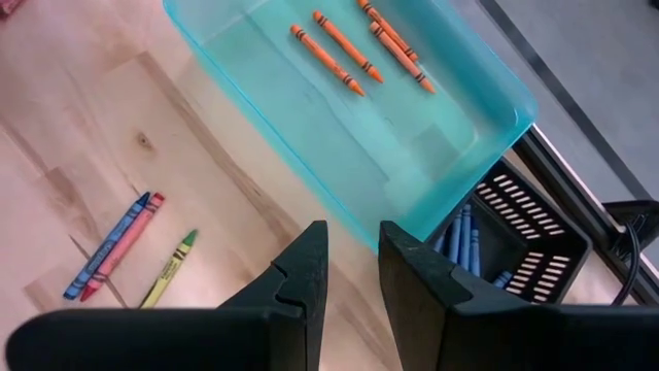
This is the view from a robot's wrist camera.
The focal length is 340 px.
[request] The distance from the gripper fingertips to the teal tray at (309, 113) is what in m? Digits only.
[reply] 0.213
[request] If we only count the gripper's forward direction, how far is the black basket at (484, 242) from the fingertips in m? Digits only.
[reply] 0.177
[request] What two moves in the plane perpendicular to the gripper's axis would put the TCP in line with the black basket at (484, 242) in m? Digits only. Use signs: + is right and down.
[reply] [0.135, 0.106]
